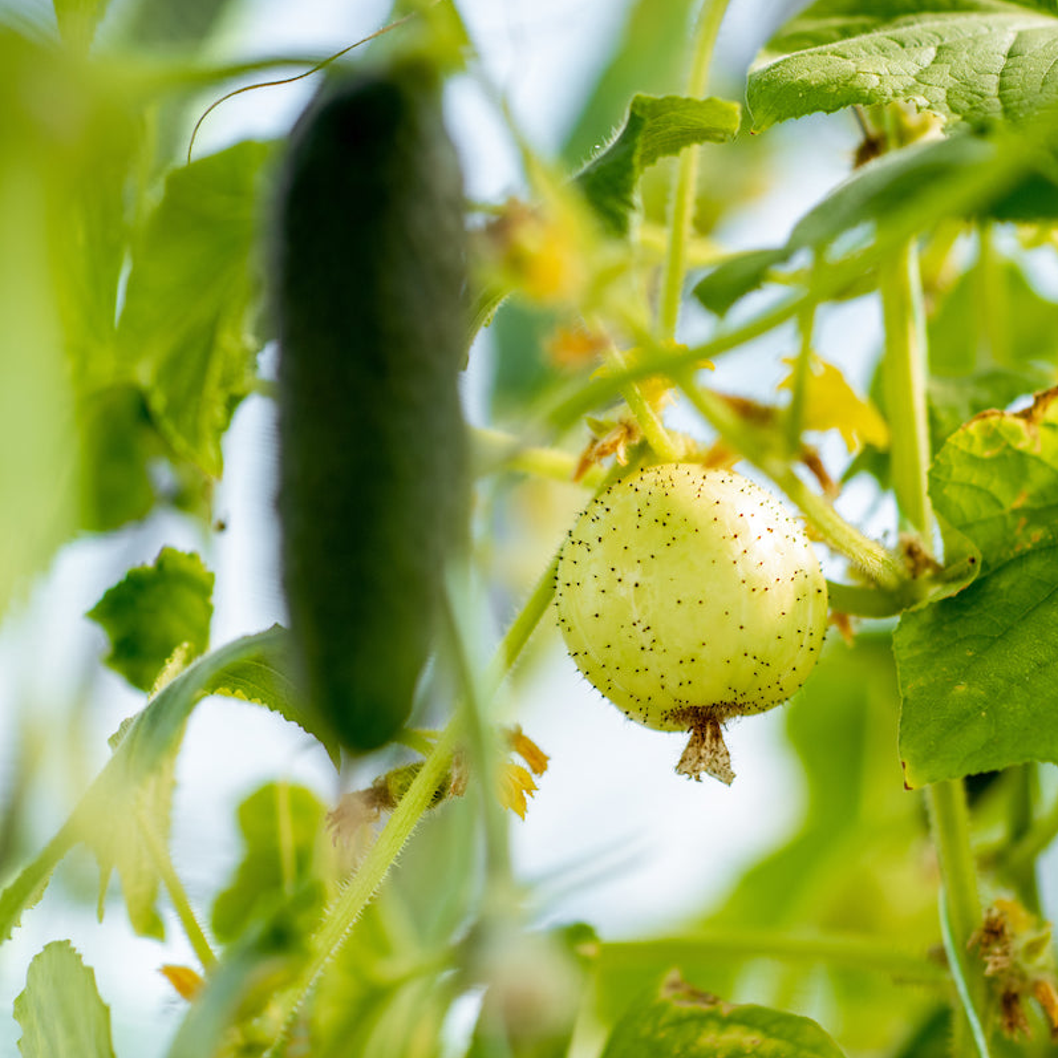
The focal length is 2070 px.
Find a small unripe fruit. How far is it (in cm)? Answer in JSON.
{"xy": [690, 604], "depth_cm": 51.1}
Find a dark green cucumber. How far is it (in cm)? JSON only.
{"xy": [369, 392], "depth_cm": 34.7}
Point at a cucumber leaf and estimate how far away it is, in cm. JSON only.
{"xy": [902, 203], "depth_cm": 43.3}
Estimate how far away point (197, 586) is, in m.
0.636
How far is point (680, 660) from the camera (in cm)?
51.1
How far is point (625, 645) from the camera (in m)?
0.515
